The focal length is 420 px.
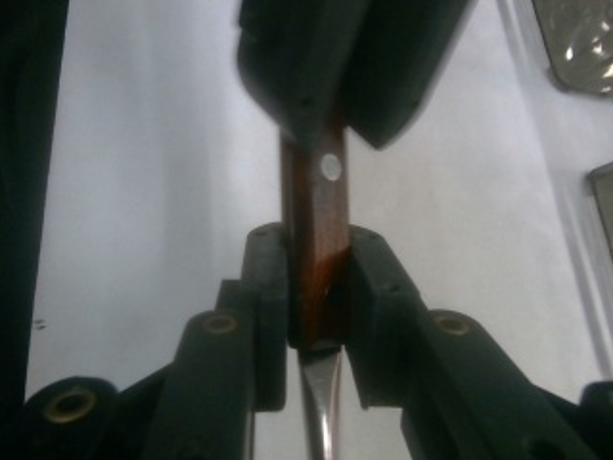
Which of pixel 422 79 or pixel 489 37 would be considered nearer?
pixel 422 79

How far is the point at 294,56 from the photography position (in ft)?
0.227

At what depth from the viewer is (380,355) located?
2.78 inches

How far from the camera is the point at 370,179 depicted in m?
0.170

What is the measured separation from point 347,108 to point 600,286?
179 millimetres

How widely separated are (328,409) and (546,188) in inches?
7.15

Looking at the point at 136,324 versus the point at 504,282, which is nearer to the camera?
the point at 136,324

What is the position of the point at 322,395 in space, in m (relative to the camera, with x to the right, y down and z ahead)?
(0.003, 0.032, 0.080)

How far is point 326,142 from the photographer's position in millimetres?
76

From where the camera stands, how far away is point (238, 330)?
6.4cm

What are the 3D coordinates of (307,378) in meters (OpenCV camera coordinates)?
(0.000, 0.029, 0.080)

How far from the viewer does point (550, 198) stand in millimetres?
211

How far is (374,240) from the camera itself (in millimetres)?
85

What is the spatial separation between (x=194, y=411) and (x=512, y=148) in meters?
0.207

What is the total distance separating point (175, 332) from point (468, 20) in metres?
0.217

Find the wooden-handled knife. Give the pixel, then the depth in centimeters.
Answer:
(315, 238), 7.7 centimeters

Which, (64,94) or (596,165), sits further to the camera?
(596,165)

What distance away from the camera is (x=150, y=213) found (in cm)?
13.0
